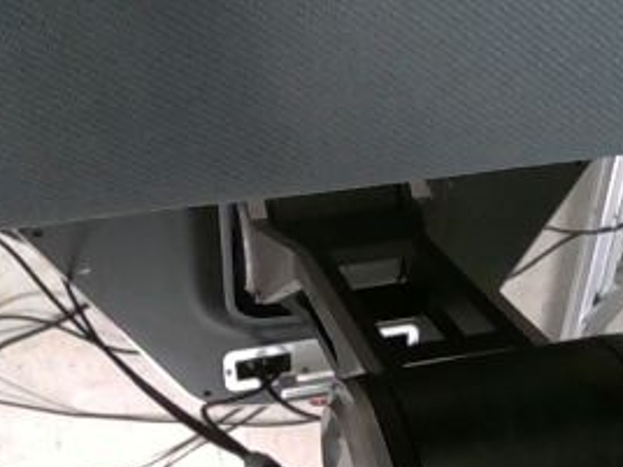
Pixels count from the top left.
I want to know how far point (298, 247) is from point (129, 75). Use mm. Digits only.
588
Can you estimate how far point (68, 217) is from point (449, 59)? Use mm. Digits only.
65
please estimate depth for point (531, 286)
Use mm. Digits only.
1372
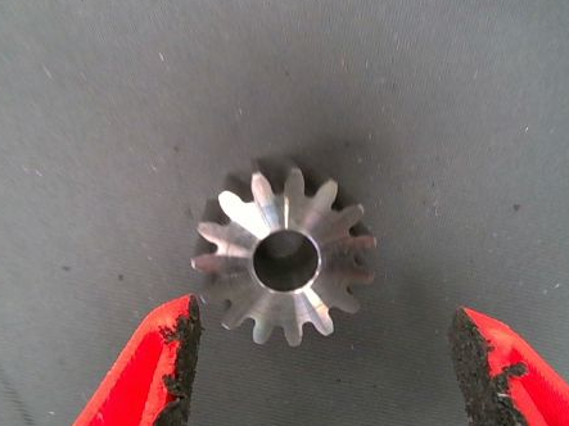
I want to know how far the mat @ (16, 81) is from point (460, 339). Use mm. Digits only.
116
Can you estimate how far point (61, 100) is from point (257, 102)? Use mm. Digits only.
49
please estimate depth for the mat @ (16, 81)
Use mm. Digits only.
120
